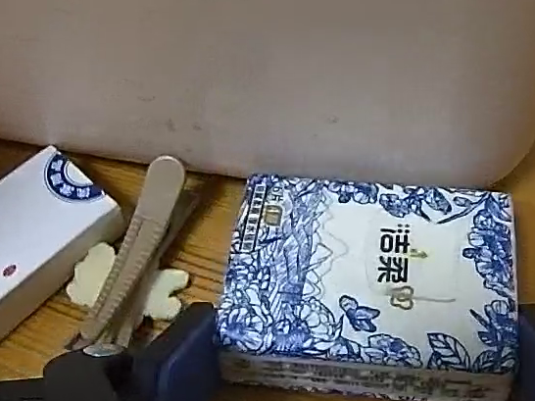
After a quarter turn counterclockwise, is the blue-and-white tissue pack below or above the beige hair clip?
=> Above.
Which one, the blue-and-white tissue pack or the beige hair clip, is not the rightmost of the two?
=> The beige hair clip.
